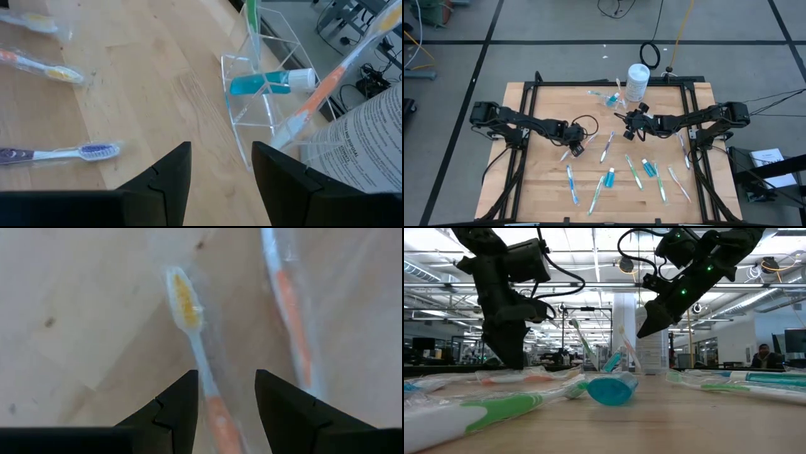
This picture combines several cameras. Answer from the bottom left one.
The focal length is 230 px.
Question: Relative to the camera, is the spot at pixel (x=255, y=452) nearer than the spot at pixel (x=263, y=422)?
Answer: No

Question: please estimate depth for the orange-handled toothbrush seen at (x=191, y=334)
A rough figure will do.
Answer: In this image, the depth of the orange-handled toothbrush seen at (x=191, y=334) is roughly 12 centimetres.

Question: How far is the spot at pixel (x=177, y=338) from me, looking through this camera? A rough figure will do.
Answer: Measured from the camera, the spot at pixel (x=177, y=338) is 12 centimetres away.

